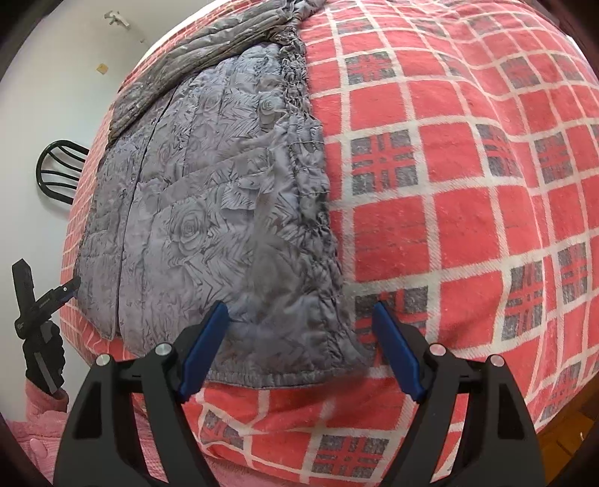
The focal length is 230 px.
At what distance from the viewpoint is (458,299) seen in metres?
0.097

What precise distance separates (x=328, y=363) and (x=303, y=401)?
1.58 inches

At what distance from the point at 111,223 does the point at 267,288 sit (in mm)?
229

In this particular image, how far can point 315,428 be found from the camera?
0.334 ft

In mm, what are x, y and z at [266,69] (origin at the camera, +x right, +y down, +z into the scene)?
(-29, -156, 157)

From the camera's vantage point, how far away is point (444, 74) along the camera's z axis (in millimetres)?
119

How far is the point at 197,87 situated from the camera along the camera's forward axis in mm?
189

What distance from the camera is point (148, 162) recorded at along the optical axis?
7.54 inches

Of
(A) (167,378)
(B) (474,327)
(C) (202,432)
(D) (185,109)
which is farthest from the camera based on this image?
(D) (185,109)

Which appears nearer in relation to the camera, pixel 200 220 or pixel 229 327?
pixel 229 327

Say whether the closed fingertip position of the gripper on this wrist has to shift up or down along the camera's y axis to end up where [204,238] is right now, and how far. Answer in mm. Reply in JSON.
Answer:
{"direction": "up", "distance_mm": 41}

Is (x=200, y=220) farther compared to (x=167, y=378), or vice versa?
(x=200, y=220)

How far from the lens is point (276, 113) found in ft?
0.456

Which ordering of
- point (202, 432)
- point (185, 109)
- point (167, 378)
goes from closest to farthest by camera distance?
point (167, 378) < point (202, 432) < point (185, 109)

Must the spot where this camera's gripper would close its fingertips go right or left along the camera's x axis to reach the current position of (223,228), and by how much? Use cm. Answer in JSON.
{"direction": "left", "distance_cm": 4.5}

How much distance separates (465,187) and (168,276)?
0.196 m

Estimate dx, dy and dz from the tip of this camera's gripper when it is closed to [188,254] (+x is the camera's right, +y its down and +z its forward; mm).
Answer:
(-72, -31, 6)

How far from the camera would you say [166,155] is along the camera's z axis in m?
0.178

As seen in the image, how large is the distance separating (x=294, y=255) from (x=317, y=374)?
0.056 m

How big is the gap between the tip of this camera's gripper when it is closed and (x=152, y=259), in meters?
0.119

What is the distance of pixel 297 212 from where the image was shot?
110 millimetres

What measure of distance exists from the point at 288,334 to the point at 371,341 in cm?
4.5

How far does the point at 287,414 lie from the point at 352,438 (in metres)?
0.041

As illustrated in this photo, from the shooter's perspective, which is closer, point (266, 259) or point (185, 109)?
point (266, 259)

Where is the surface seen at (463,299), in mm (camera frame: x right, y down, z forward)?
(85, 27, 95)

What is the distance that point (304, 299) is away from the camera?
0.328ft

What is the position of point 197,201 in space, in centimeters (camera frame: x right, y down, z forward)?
(-6.9, -3.1, 14.5)
